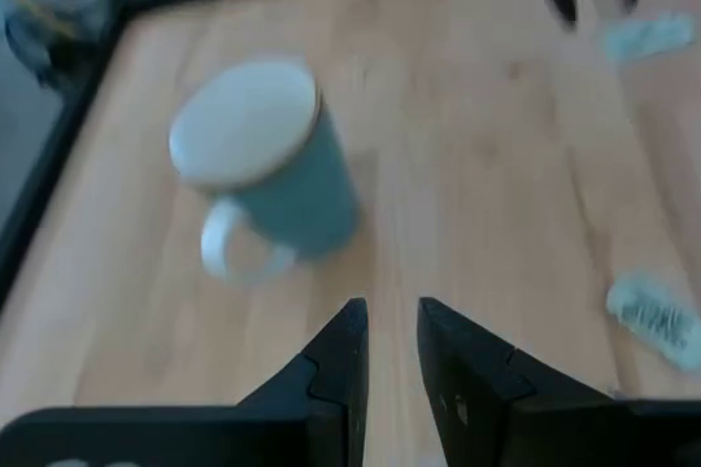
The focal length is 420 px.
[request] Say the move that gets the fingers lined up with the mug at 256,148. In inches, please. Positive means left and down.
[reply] [2.3, -1.0]
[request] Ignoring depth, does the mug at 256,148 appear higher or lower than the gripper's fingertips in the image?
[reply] higher
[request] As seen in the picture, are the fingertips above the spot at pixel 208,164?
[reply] no
